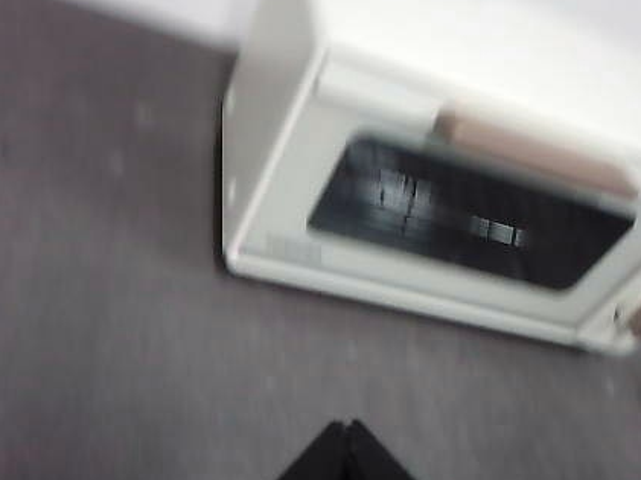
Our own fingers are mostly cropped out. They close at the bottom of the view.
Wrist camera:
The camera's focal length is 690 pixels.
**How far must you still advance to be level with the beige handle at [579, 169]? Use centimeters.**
32.5 cm.

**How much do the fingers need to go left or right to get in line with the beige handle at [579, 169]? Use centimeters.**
Right 14.3 cm.

